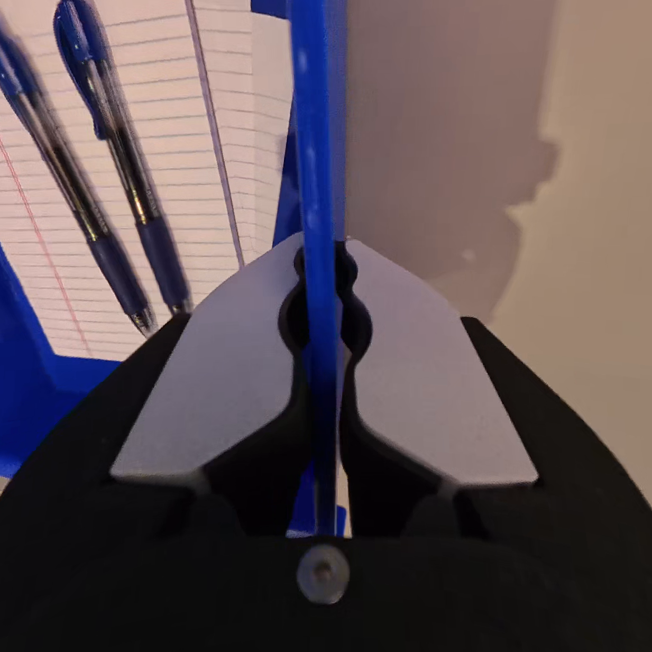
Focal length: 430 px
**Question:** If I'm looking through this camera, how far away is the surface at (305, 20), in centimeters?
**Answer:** Roughly 6.4 cm

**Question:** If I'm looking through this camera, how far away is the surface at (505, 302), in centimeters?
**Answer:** Roughly 17.2 cm

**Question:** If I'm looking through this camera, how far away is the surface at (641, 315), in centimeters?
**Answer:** Roughly 16.0 cm

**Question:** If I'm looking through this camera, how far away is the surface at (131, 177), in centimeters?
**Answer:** Roughly 17.0 cm

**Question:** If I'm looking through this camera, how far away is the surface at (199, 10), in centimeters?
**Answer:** Roughly 13.9 cm

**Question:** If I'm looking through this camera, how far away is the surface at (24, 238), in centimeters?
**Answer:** Roughly 20.7 cm

